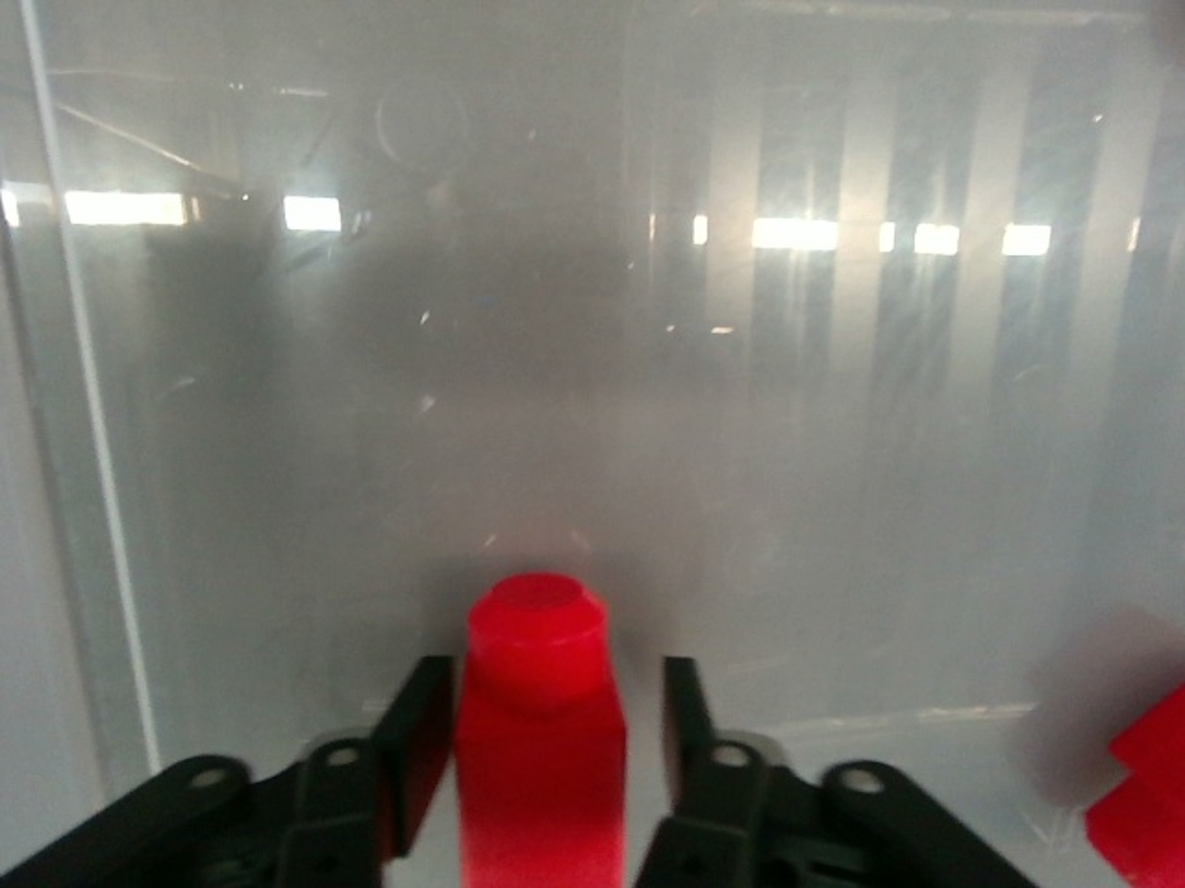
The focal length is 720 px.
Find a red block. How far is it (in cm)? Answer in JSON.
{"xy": [539, 742], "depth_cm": 12.4}
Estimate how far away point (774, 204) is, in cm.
14.3
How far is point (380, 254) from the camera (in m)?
0.137
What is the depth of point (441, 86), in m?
0.130
